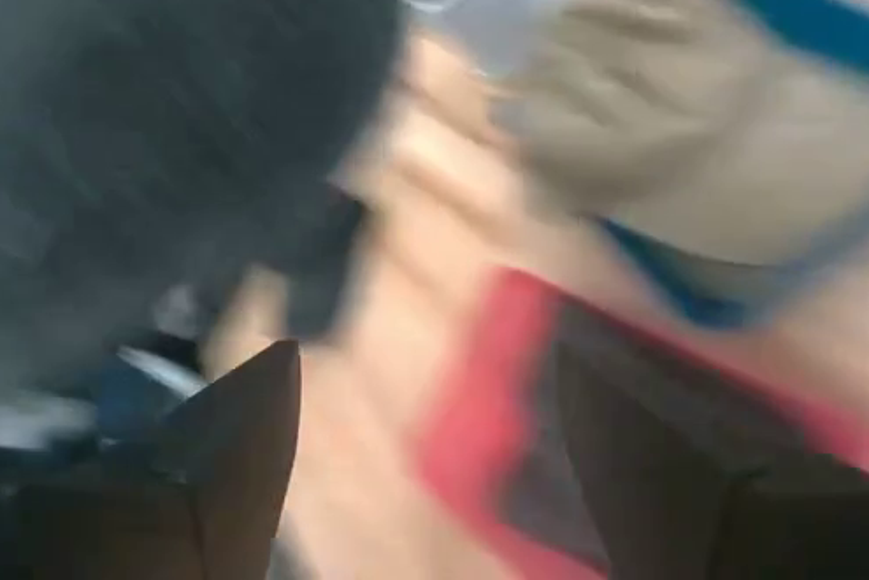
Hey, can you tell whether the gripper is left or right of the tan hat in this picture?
left
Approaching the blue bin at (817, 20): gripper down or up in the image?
up
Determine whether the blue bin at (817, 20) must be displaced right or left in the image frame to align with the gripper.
left
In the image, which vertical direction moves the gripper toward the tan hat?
up
